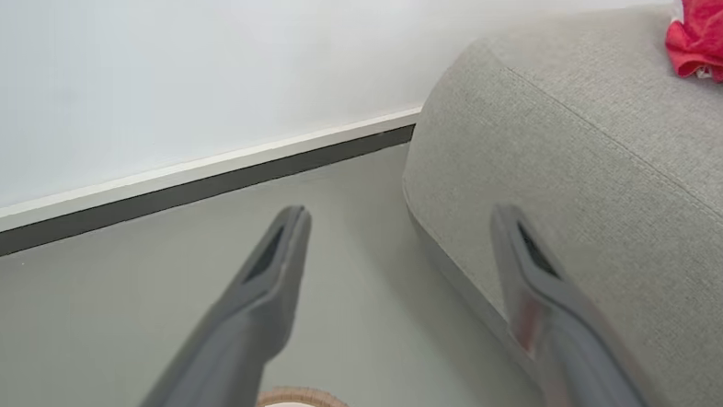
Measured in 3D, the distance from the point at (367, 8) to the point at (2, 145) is 0.468 m.
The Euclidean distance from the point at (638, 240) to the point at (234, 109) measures 0.509 m.
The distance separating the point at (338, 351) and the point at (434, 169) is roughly 0.247 m.
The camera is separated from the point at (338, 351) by 0.551 m.
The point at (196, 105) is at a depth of 0.586 m.
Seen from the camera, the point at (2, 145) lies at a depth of 0.497 m.
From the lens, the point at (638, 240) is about 0.329 m away.
